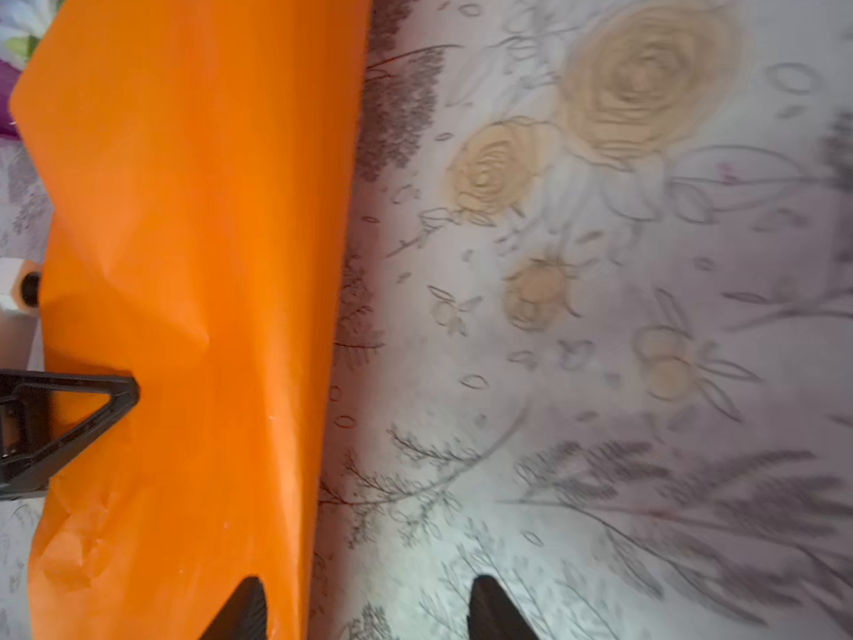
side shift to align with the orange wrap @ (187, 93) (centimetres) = 6 to the left
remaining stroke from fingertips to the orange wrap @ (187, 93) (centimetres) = 12
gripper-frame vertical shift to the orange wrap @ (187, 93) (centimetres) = 9 up
